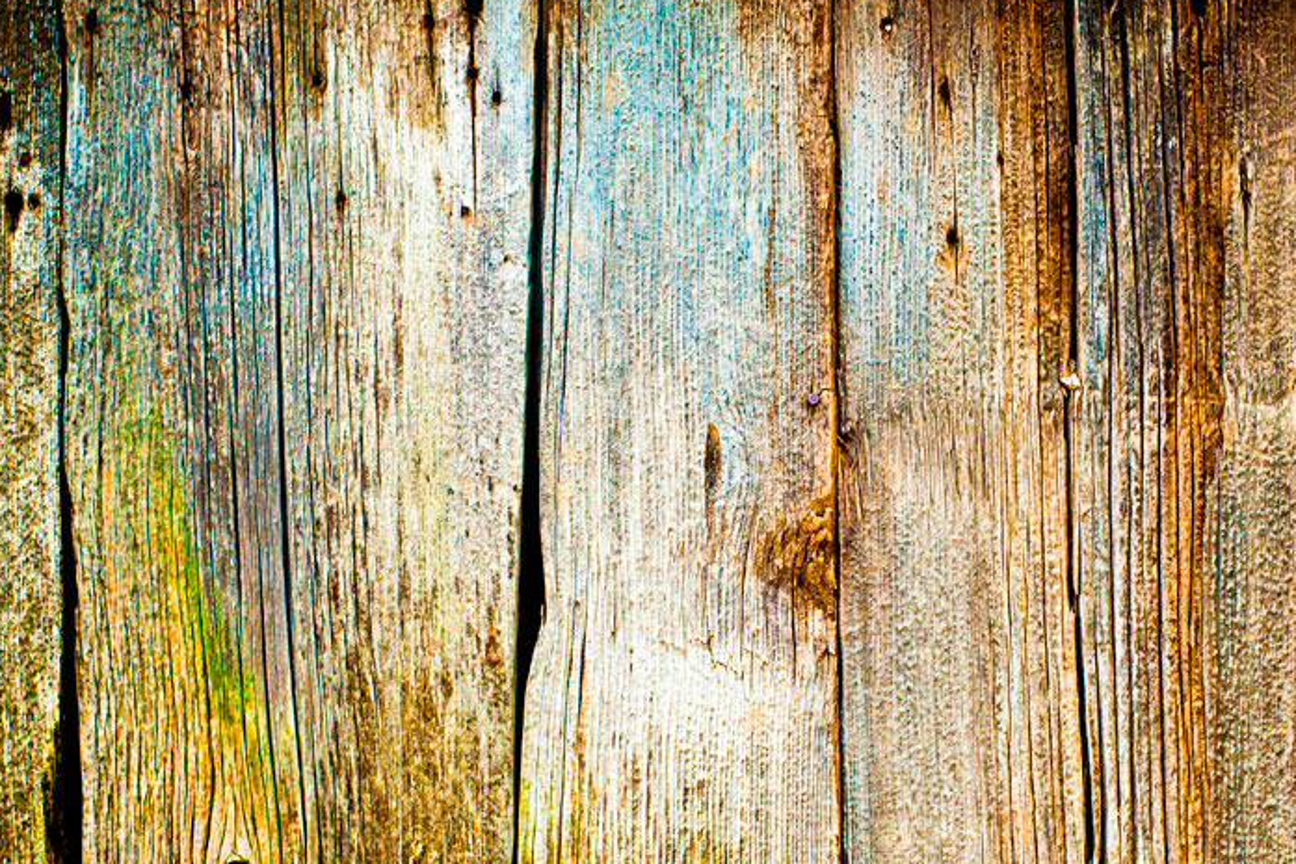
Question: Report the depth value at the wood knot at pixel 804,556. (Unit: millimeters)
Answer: 555mm

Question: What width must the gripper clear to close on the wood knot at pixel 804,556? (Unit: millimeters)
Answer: 34mm

